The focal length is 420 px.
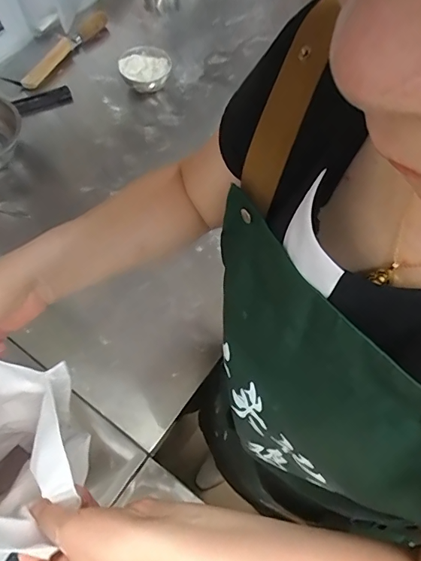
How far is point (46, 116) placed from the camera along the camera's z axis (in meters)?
0.864

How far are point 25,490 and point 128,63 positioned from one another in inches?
31.85

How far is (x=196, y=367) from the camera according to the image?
0.651 m

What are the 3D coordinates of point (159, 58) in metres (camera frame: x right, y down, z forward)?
(-0.110, -0.473, 0.903)

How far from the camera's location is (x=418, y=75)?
0.234 feet

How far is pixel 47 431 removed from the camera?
1.066 ft

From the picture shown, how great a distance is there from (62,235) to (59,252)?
0.015 metres

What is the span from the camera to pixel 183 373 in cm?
64.7

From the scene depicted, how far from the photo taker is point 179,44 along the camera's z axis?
1.019m

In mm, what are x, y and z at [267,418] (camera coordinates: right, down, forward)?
(44, 108, 332)

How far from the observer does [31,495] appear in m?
0.372

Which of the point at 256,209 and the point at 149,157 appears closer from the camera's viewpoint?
the point at 256,209

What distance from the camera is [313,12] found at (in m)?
0.264

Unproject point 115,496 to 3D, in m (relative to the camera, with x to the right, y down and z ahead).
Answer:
(-0.125, 0.284, 0.557)

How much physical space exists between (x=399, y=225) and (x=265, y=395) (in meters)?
0.167

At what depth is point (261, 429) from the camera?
34.0 centimetres

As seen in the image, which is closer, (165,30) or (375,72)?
(375,72)

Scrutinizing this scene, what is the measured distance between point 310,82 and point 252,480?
43.2cm

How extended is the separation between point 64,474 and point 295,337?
20.8 cm

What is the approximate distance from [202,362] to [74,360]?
0.193m

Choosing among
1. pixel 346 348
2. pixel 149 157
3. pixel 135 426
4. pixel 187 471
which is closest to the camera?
pixel 346 348

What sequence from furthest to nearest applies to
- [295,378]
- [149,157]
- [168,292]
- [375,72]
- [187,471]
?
[187,471] > [149,157] > [168,292] > [295,378] > [375,72]

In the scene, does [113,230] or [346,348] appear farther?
[113,230]
